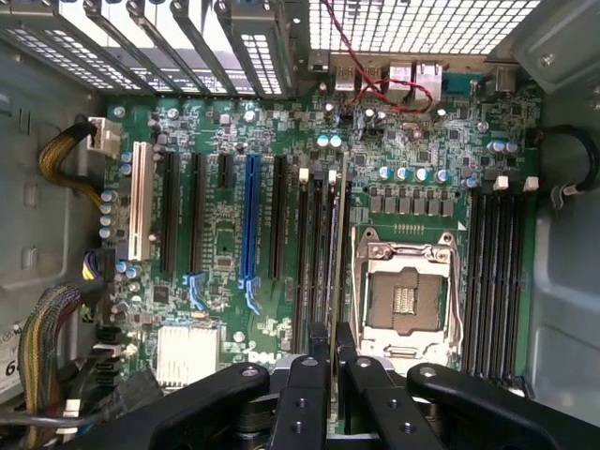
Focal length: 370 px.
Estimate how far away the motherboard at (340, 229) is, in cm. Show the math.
Real size ≈ 31.6 cm
Opposite edges: (101, 236), (533, 224)
Size in pixels = √((533 - 101)² + (236 - 224)²) = 432 px
Distance from the camera = focal length × real size / size in pixels = 370 × 31.6 / 432 = 27.1 cm
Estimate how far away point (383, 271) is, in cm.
26.4
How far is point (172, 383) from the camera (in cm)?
27.3
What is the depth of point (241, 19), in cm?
16.4
